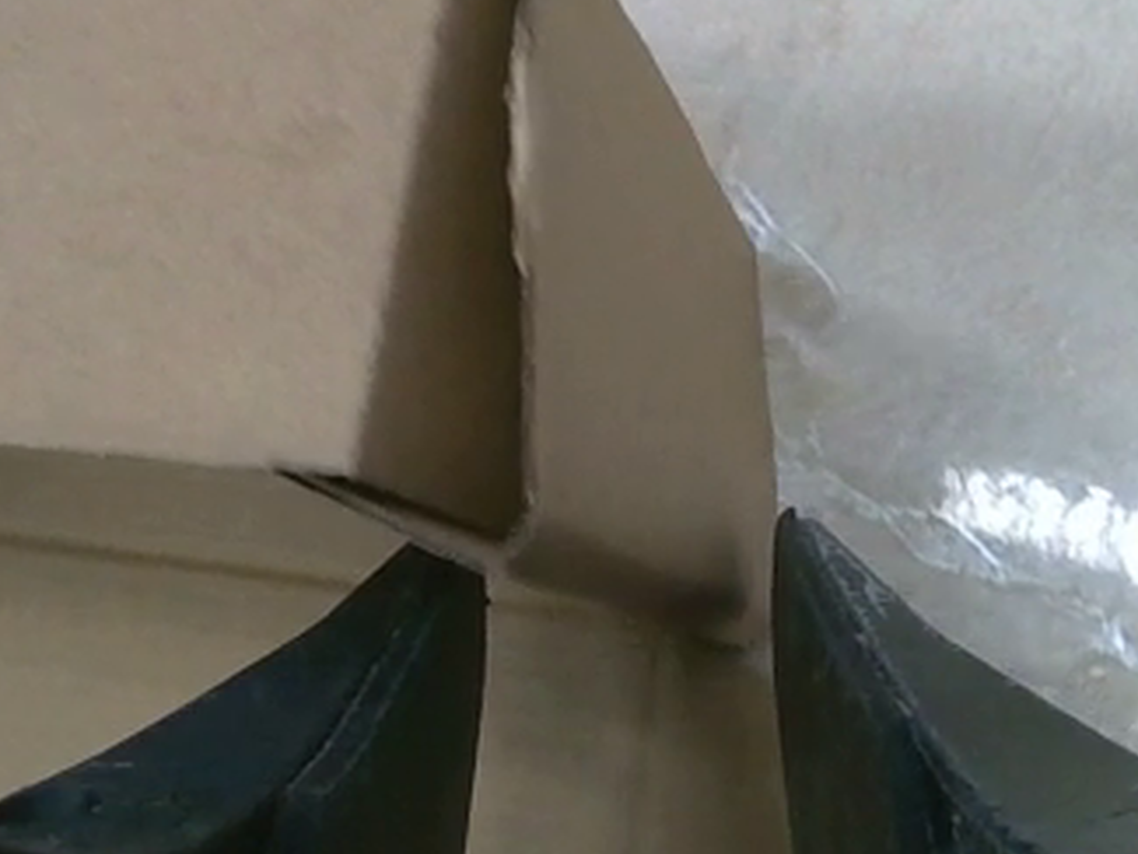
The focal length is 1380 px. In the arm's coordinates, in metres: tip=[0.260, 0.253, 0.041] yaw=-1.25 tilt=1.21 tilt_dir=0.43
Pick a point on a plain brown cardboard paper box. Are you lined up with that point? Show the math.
Plain brown cardboard paper box: pixel (15, 208)
Going straight down, the gripper lands at: (624, 550)
Gap right in the image ≈ -0.025 m
Gap up in the image ≈ 0.014 m
Image right, in the arm's axes = (cos(yaw), sin(yaw)) = (cos(-1.25), sin(-1.25)) = (0.315, -0.949)
Image up, in the arm's axes = (-sin(yaw), cos(yaw)) = (0.949, 0.315)
Move = gap right × image right + gap up × image up = -0.025 × (0.315, -0.949) + 0.014 × (0.949, 0.315) = (0.005, 0.028) m
Target = tip + move = (0.260, 0.253) + (0.005, 0.028) = (0.265, 0.281) m
Length of the move = √(0.005² + 0.028²) = 0.028 m
Lined up (within 0.02 m)? 0.028 ≥ 0.02, so no
